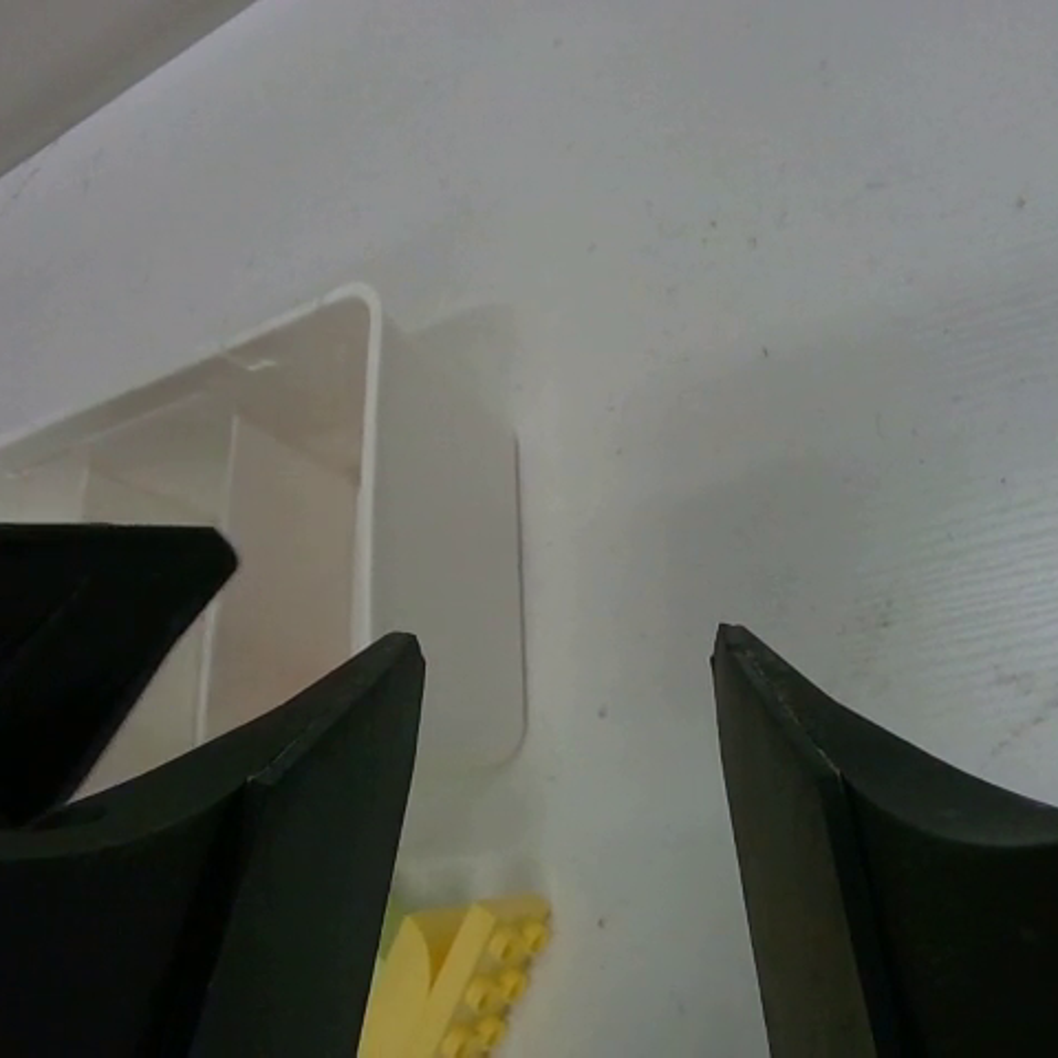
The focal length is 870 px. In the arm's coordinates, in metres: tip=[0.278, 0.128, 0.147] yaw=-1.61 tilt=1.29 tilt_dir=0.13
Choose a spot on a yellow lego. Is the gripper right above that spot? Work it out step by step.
Yellow lego: at (448, 986)
Spot straight below the gripper: (796, 738)
Offset right in the image ≈ -0.098 m
Offset up in the image ≈ -0.067 m
Image right, in the arm's axes = (cos(yaw), sin(yaw)) = (cos(-1.61), sin(-1.61)) = (-0.039, -0.999)
Image up, in the arm's axes = (-sin(yaw), cos(yaw)) = (0.999, -0.039)
Move = offset right * image right + offset up * image up = -0.098 * (-0.039, -0.999) + (-0.067) * (0.999, -0.039) = (-0.063, 0.101) m
Goal = tip + move = (0.278, 0.128) + (-0.063, 0.101) = (0.215, 0.229) m
Distance to move = sqrt((-0.063)^2 + 0.101^2) = 0.119 m
Lined up (within 0.02 m)? 0.119 >= 0.02, so no
